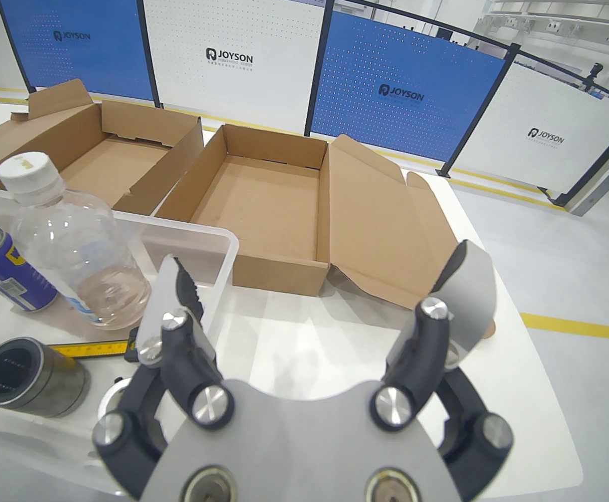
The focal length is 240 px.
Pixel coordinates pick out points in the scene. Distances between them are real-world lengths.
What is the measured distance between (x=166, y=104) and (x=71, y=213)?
2836mm

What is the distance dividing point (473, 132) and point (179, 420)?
2.864 metres

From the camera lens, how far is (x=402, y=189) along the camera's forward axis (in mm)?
508

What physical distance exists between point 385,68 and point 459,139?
0.985 m

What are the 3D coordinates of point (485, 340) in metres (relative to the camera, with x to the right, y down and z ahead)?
(0.247, 0.122, 0.317)

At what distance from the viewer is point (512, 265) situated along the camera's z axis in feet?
5.228

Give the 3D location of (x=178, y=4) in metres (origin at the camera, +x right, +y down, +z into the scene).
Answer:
(-0.987, -1.932, 1.681)

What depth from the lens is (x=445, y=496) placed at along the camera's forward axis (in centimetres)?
4.4

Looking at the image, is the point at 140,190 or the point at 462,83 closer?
the point at 140,190

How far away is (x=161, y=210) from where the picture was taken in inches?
11.61

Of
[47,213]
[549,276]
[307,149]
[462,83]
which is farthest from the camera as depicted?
[462,83]

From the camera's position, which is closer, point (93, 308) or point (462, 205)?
point (93, 308)

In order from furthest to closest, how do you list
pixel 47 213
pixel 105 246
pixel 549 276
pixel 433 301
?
pixel 549 276 > pixel 105 246 > pixel 47 213 > pixel 433 301

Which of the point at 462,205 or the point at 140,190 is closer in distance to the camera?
the point at 140,190

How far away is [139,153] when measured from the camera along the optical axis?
46.0 cm

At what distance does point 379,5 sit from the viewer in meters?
1.657

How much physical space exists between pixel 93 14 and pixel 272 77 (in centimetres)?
162.7

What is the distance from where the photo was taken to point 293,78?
6.587ft

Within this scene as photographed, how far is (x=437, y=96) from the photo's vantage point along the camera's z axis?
1962 millimetres

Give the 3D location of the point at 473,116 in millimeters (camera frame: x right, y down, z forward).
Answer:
(1519, -1208, 2035)

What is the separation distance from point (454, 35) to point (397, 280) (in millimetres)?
2632

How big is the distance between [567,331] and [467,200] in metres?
1.237

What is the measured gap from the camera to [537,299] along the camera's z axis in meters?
1.405
